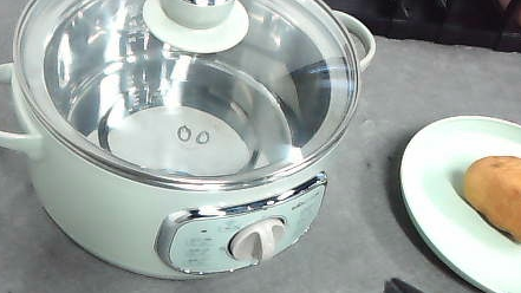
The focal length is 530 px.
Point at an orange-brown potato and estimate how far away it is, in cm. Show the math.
Pixel: (513, 191)
Edges: (509, 156), (509, 233)
Span in the image = 233 − 156 = 77 px
Physical span ≈ 6.7 cm
Distance from the camera = focal length × physical span ÷ span in the image = 530 × 6.7 ÷ 77 = 46.1 cm
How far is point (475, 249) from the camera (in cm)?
46.8
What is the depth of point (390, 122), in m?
0.560
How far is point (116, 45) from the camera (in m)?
0.457
